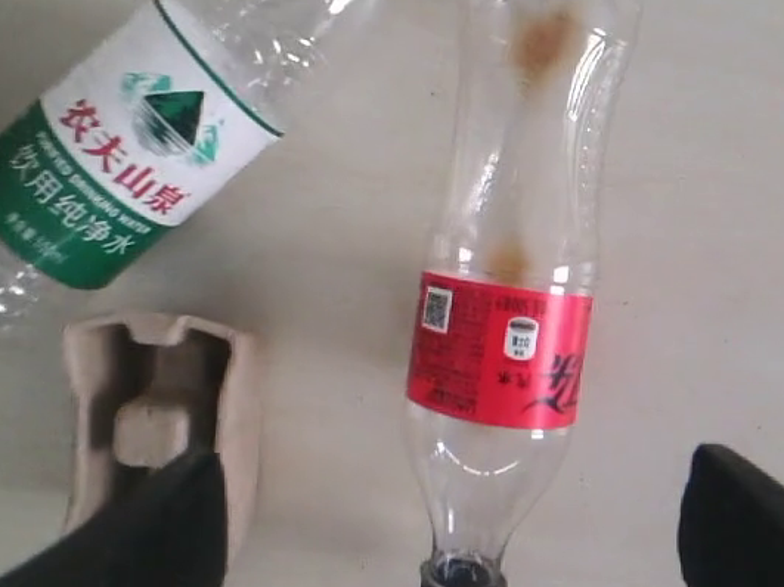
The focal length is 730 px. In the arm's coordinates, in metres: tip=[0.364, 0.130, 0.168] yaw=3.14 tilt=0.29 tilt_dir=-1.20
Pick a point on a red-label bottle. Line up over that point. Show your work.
Red-label bottle: pixel (498, 365)
Going straight down, the gripper lands at: (488, 375)
Offset right in the picture ~ 0.004 m
Offset up in the picture ~ 0.003 m
Picture right, in the arm's axes = (cos(yaw), sin(yaw)) = (cos(3.14), sin(3.14)) = (-1.000, 0.002)
Picture up, in the arm's axes = (-sin(yaw), cos(yaw)) = (-0.002, -1.000)
Move = offset right * picture right + offset up * picture up = 0.004 * (-1.000, 0.002) + 0.003 * (-0.002, -1.000) = (-0.004, -0.003) m
Goal = tip + move = (0.364, 0.130) + (-0.004, -0.003) = (0.360, 0.127) m
Length of the move = sqrt((-0.004)**2 + (-0.003)**2) = 0.005 m
Lined up already (within 0.02 m)? 0.005 < 0.02, so yes
